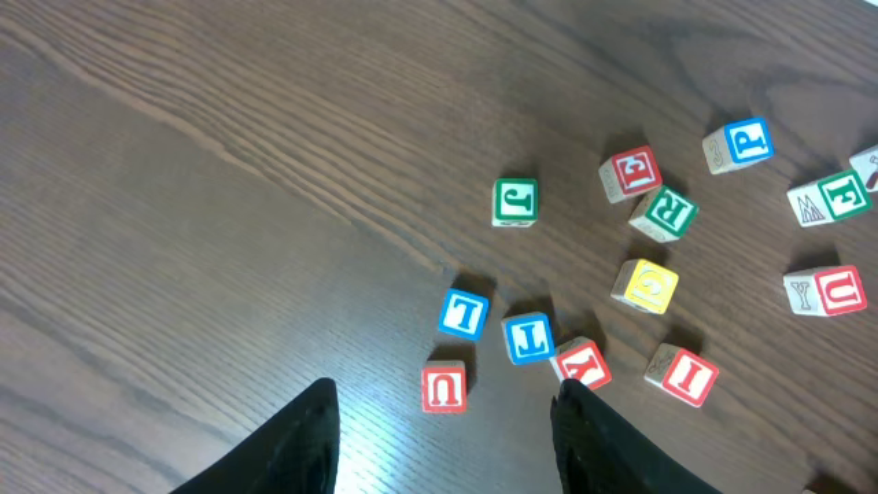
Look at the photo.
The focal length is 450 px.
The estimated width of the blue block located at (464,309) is 3 centimeters.
